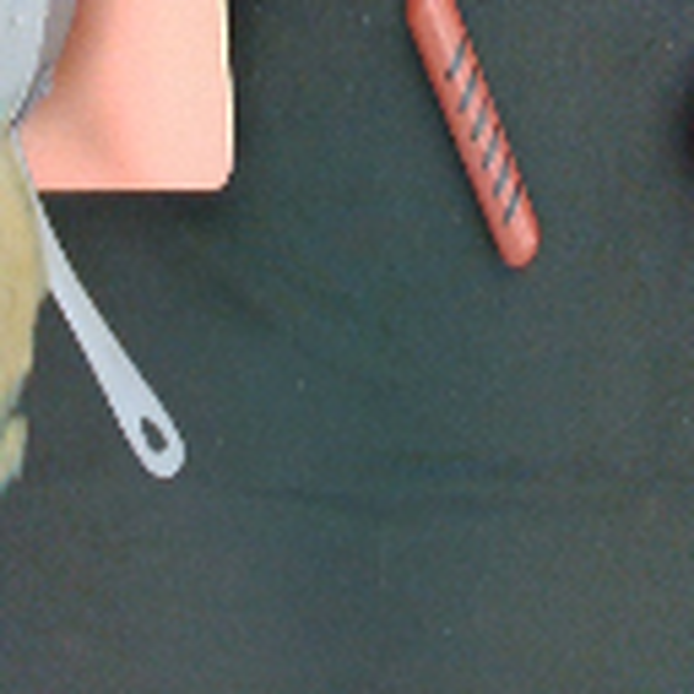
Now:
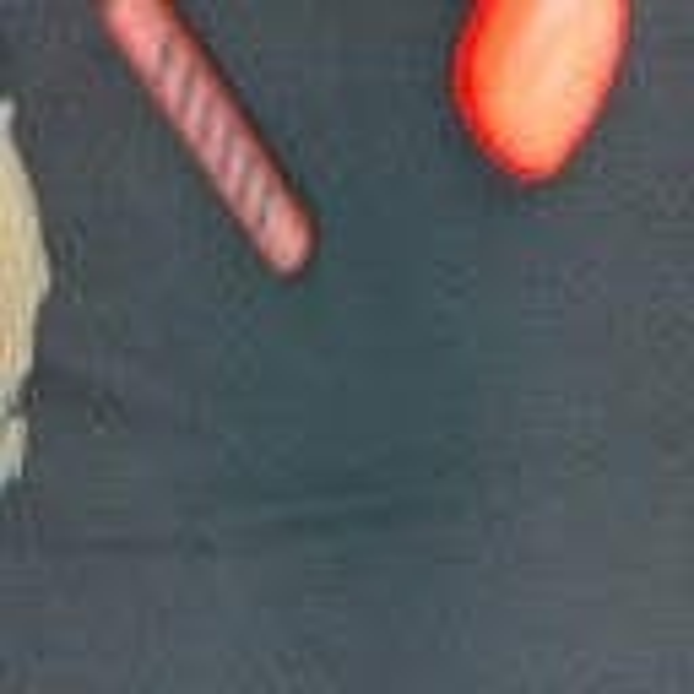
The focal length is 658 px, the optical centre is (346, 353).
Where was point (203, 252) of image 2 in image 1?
[441, 232]
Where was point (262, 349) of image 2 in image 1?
[471, 331]
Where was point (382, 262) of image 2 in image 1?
[592, 274]
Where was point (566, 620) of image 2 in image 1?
out of view
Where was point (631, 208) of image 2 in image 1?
out of view
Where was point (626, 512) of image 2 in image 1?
out of view
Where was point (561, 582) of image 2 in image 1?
out of view
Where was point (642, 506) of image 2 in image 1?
out of view
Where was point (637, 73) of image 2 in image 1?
out of view
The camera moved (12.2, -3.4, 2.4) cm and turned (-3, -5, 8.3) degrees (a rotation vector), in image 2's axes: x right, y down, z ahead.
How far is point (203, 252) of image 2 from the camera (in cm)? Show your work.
In image 1: (441, 232)
Lens distortion: small, but non-square pixels can throw off triangulation
Estimated depth ~ 27.4 cm
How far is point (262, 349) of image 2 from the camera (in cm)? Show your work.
In image 1: (471, 331)
Lens distortion: small
With the camera's turn undone = (471, 331) rotated by (3, 5, -8.3) degrees = (525, 273)
Disparity in x = 525 - 262 = 263 px
Pixels from centre = 525 - 346 = 179 px
Depth = (focal length * move right - pixels from centre * move ahead) / disparity = (658 * 12.2 - 179 * 2.4) / 263 = (8027.6 - 429.6) / 263 = 7598 / 263 = 28.9 cm
